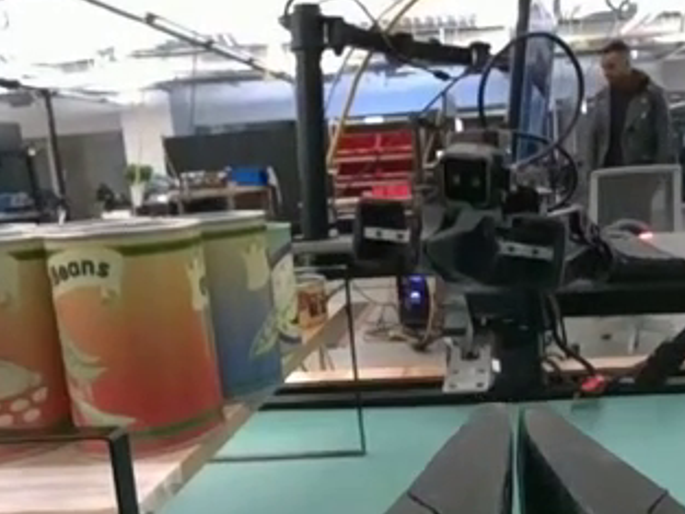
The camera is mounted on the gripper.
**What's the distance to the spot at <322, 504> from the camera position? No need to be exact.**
0.57 metres

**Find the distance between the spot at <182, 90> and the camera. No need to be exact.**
5.05 metres

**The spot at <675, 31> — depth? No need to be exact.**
4.20 metres

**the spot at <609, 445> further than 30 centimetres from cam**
yep

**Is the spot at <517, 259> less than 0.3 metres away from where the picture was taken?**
nope

